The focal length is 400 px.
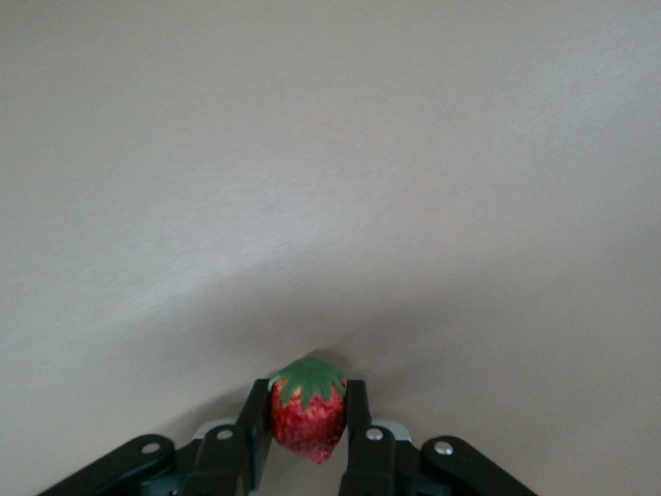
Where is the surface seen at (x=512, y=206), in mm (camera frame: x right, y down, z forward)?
(82, -21, 183)

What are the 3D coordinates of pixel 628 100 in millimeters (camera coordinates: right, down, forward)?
(144, -74, 194)

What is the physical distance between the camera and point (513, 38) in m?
0.190

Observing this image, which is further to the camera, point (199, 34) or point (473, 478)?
point (199, 34)

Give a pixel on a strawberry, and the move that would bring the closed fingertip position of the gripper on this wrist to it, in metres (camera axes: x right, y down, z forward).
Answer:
(308,414), offset (0.002, -0.009, -0.033)

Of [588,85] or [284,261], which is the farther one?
[588,85]

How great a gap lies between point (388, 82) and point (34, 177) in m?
0.156

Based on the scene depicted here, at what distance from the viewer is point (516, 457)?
0.175 metres

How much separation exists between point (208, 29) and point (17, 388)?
0.547ft

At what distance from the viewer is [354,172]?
0.176 metres

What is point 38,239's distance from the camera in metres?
0.160

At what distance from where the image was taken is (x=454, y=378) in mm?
174

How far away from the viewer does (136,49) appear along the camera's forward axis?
0.559 ft

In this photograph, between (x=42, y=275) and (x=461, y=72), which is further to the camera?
(x=461, y=72)

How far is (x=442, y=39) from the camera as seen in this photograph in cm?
18.6

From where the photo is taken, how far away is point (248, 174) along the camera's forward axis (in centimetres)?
17.1

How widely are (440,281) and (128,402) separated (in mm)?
139

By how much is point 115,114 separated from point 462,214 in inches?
6.15
